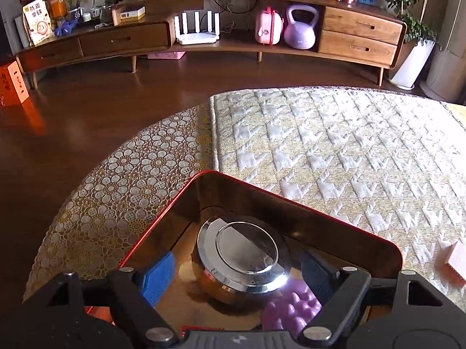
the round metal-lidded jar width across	7.1 centimeters
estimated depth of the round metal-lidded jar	18.8 centimeters
